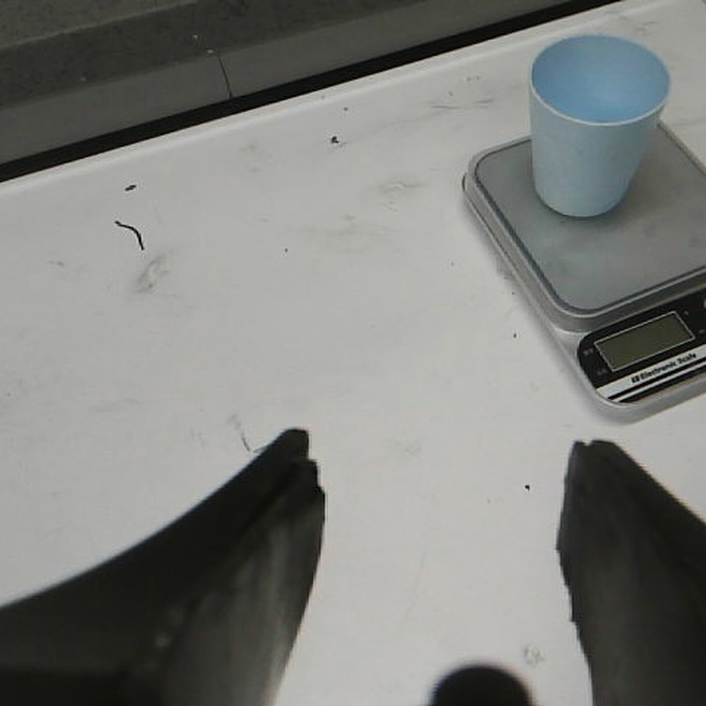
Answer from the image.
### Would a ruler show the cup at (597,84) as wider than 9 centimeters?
Nope.

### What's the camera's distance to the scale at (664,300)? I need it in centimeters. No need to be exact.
About 42 centimeters.

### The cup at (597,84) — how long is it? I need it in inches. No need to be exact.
About 4 inches.

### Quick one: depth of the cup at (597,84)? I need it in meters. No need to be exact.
About 0.42 meters.

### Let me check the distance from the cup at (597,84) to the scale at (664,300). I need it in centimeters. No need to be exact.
About 13 centimeters.

